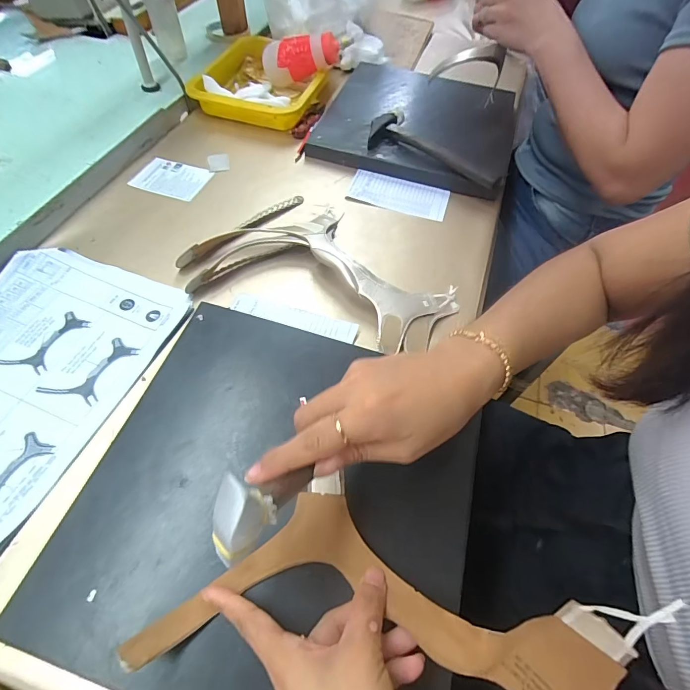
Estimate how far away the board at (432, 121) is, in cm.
65.4
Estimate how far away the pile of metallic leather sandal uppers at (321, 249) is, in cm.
46.8
